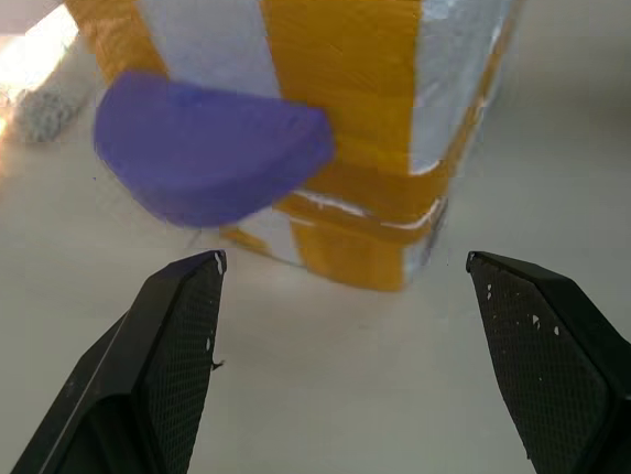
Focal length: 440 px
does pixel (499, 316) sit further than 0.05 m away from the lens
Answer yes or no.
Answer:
Yes
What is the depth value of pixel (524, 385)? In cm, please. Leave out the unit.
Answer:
7.9
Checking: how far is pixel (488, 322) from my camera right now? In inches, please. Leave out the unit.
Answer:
3.8
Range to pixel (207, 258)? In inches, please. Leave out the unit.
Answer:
3.6
